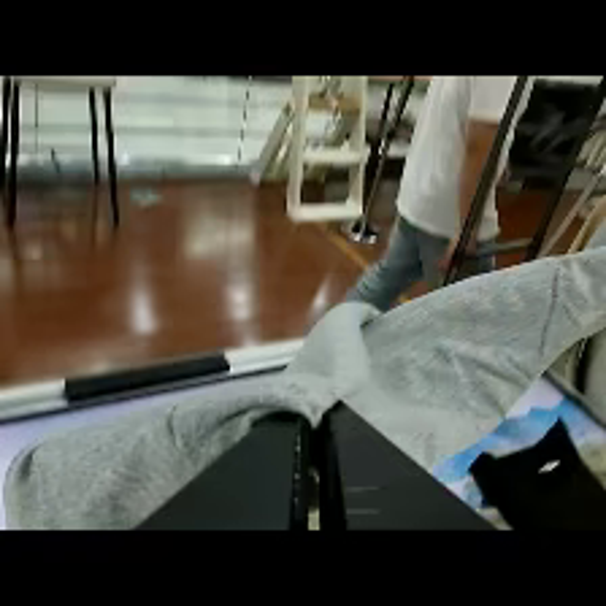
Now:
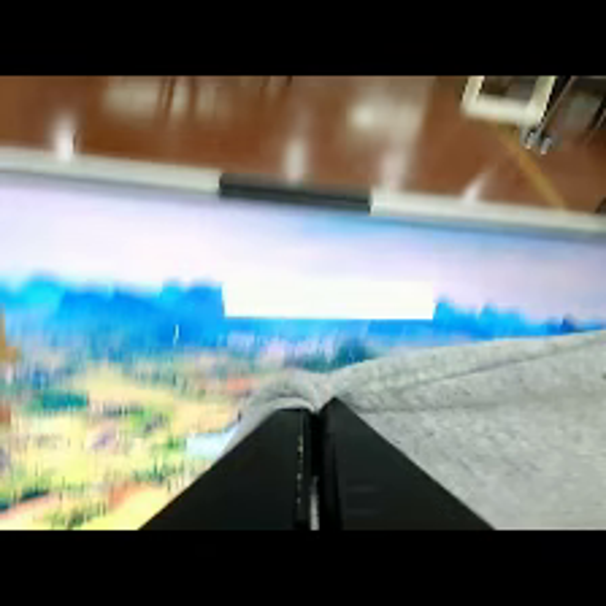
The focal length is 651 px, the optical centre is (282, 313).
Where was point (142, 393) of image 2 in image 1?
out of view
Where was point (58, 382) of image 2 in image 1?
out of view
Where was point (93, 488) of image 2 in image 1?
out of view
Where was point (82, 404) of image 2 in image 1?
out of view
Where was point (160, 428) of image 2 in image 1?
out of view
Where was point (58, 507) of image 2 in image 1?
out of view
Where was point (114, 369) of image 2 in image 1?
out of view
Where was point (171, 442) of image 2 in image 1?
out of view
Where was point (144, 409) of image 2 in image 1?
out of view
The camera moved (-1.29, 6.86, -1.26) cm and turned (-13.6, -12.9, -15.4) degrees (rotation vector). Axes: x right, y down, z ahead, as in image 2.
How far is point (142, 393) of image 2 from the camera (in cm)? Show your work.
In image 1: out of view, so can't triangulate
Depth by eye ≈ 80.2 cm
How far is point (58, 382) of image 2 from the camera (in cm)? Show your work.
In image 1: out of view, so can't triangulate
Depth by eye ≈ 78.8 cm
